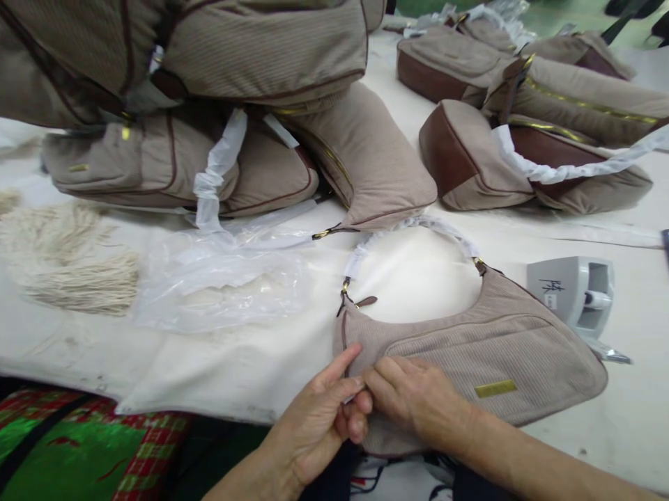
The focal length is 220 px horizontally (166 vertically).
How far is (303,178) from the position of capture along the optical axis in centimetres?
38.9

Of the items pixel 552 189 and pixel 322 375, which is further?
pixel 552 189

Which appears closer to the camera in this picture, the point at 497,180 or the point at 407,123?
the point at 497,180

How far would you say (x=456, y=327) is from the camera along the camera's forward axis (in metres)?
0.27

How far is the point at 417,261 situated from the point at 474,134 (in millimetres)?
349

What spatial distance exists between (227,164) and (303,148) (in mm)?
142

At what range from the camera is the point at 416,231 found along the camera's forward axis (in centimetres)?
43.9

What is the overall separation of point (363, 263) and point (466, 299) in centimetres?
22.0

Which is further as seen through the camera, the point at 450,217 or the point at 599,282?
the point at 450,217

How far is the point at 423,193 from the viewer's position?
374 mm

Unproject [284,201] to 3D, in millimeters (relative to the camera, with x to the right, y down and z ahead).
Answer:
(-94, -125, 432)

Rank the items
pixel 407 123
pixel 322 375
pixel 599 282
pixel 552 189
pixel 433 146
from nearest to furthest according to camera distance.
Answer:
pixel 322 375 < pixel 599 282 < pixel 552 189 < pixel 433 146 < pixel 407 123

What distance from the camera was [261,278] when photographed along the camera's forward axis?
0.42m

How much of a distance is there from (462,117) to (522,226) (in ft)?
1.10

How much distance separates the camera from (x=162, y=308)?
325mm

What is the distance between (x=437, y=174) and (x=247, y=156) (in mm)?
378

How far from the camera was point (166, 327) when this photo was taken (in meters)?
0.34

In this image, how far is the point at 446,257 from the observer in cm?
42.0

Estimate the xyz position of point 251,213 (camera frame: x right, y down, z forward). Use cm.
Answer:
(-16.2, -9.6, 45.6)

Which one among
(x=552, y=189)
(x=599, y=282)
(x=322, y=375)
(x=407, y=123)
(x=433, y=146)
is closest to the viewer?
(x=322, y=375)

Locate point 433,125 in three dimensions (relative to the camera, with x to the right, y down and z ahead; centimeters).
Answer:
(21.6, -36.5, 44.7)

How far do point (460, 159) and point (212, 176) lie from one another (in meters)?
0.43

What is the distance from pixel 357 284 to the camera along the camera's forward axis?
0.41m
